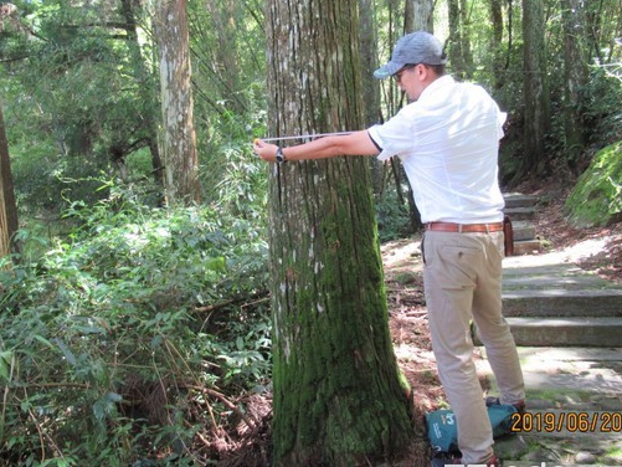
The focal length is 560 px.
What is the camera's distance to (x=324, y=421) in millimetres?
3278

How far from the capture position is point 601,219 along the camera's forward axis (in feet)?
27.2

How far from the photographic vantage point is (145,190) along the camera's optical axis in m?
10.1

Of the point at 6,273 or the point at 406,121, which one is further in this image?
the point at 6,273

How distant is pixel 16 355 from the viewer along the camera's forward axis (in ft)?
10.4

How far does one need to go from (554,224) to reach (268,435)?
7525mm

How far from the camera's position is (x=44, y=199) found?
1370cm

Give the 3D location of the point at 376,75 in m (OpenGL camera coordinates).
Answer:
(0.37, 0.88, -3.12)

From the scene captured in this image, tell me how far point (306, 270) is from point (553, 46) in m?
14.4

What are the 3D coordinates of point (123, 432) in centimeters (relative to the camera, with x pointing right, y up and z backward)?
(-112, -119, -336)

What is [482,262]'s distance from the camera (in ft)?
9.69

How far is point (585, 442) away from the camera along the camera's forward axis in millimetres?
3270

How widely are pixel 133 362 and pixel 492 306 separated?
7.52 feet

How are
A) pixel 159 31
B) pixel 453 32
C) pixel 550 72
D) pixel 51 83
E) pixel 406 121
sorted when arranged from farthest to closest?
pixel 453 32 > pixel 550 72 > pixel 51 83 > pixel 159 31 > pixel 406 121

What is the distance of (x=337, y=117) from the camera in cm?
326

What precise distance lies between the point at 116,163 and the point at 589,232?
448 inches

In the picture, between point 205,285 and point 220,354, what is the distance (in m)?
0.60

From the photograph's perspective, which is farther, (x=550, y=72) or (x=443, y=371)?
(x=550, y=72)

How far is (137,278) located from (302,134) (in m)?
1.74

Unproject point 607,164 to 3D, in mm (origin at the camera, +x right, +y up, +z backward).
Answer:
(4767, 1110, -9131)

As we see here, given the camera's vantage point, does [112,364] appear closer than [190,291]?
Yes

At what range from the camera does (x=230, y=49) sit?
526 inches

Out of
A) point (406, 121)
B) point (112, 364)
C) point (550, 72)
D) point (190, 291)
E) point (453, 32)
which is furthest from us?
point (453, 32)
